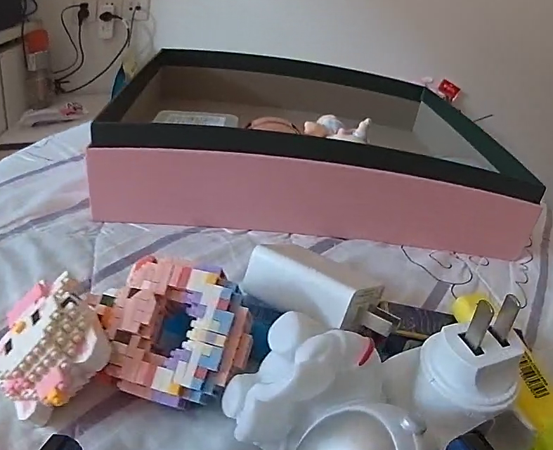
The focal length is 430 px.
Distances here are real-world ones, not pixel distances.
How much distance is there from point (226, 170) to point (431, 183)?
0.115 m

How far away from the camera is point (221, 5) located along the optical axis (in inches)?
49.46

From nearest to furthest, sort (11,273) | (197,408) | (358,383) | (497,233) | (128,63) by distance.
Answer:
(358,383), (197,408), (11,273), (497,233), (128,63)

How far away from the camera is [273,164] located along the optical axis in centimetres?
22.9

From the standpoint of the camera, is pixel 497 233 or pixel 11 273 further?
pixel 497 233

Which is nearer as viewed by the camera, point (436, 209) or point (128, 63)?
point (436, 209)

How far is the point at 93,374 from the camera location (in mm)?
132

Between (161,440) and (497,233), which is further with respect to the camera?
(497,233)

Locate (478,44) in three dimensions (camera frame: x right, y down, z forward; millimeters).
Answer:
(721, -689, 1364)

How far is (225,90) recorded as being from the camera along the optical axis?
428 mm

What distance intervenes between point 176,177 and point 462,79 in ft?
4.934

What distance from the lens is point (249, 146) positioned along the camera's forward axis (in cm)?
22.5

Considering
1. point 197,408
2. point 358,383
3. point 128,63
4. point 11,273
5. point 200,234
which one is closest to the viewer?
point 358,383

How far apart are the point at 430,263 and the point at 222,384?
6.34 inches

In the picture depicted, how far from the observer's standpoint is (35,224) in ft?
0.722

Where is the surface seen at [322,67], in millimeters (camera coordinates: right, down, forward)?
(48, -165, 429)

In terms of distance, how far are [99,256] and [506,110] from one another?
5.579 ft

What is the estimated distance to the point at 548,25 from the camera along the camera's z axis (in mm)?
1312

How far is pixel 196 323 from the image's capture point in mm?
142

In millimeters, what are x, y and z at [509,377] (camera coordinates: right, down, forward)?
(76, 45, 119)

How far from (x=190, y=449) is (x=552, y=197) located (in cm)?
207.5

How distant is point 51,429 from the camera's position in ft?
0.397

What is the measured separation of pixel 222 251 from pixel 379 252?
92 millimetres
